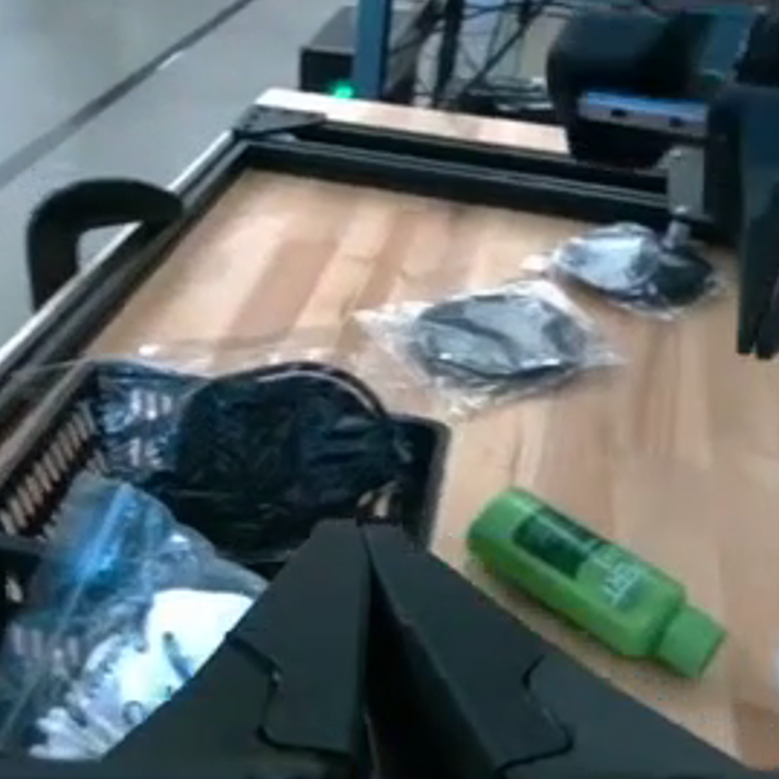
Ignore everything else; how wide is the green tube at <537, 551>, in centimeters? 3.4
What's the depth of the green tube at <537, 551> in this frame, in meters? 0.373
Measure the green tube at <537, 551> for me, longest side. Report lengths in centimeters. 9.9
